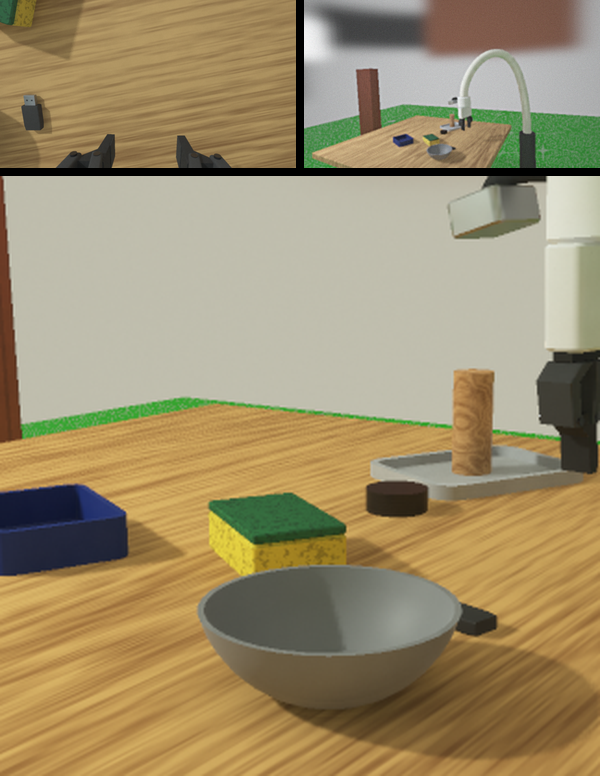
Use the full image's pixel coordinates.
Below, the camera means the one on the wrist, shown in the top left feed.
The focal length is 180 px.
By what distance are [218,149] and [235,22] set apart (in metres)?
0.15

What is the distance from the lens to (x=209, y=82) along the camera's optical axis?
20.8 centimetres

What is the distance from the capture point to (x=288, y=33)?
19.7 cm

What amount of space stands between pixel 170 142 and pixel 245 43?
146mm

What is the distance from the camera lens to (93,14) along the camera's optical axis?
18.8cm

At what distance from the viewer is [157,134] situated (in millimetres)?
222

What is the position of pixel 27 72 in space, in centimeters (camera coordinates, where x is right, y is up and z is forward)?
(-13.5, 1.3, 20.1)

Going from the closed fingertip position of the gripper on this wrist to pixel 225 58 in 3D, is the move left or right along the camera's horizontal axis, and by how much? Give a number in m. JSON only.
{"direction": "right", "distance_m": 0.090}

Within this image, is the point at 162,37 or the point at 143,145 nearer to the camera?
the point at 162,37

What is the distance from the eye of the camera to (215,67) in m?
0.20

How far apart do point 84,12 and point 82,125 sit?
12.9 cm

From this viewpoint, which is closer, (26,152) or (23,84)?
(23,84)

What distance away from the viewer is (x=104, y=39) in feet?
0.64

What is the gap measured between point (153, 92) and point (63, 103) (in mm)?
108

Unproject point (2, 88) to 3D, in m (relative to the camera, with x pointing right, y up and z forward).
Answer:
(-0.167, -0.005, 0.204)

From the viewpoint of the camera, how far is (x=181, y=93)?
21.0 centimetres

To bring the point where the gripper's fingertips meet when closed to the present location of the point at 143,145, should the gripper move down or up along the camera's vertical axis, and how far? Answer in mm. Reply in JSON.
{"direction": "down", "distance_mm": 26}

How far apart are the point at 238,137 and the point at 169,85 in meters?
0.11

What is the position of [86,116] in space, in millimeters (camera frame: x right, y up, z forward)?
(-74, -38, 215)

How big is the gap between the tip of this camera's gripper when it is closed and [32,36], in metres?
0.17

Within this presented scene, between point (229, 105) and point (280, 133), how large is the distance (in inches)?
3.12

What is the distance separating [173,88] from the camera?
0.685ft

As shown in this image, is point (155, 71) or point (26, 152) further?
point (26, 152)

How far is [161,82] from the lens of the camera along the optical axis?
207mm

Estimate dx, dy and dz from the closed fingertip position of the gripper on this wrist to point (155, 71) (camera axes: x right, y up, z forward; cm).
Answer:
(1.0, 6.6, 5.4)
